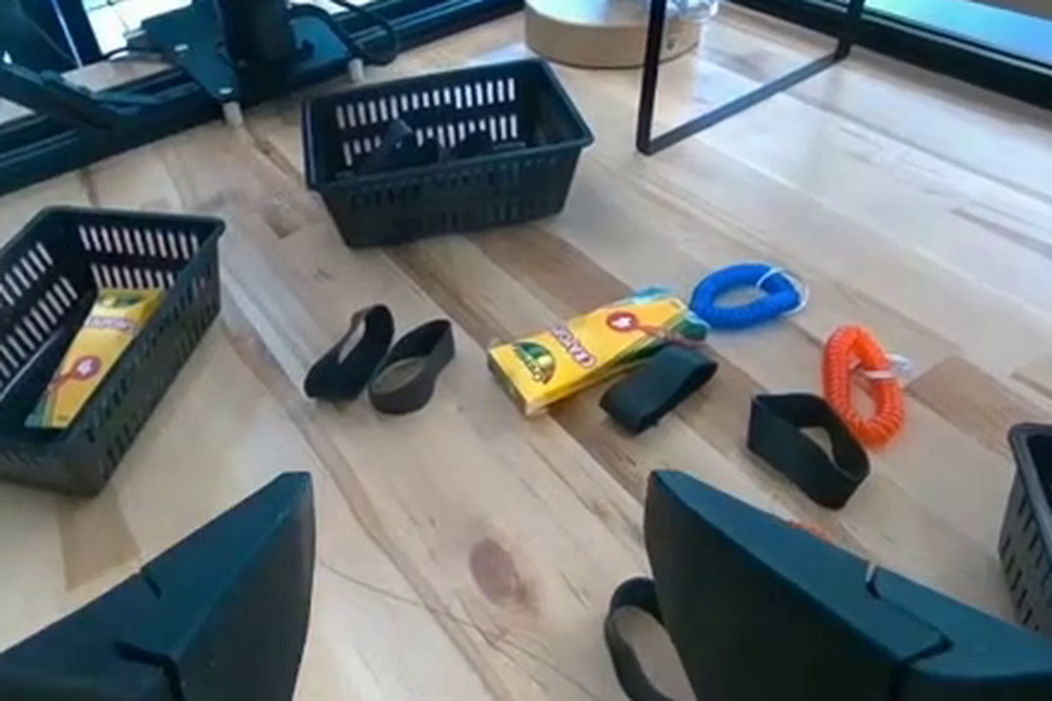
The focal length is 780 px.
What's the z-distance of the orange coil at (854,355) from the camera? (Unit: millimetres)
about 349 millimetres
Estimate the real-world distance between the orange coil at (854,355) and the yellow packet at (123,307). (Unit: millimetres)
about 357 millimetres
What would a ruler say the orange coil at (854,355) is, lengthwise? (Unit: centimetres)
about 5.0 centimetres
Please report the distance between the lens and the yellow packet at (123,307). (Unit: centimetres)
about 40.4 centimetres
